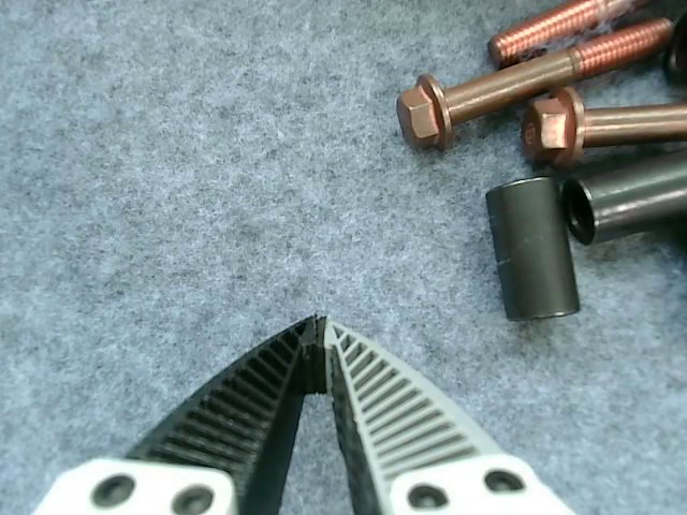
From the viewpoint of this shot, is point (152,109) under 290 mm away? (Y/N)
Y
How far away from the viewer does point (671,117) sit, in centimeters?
approx. 10.9 cm
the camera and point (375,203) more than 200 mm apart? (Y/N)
N
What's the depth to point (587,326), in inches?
approx. 4.9 in
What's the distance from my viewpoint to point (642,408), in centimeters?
approx. 12.2 cm
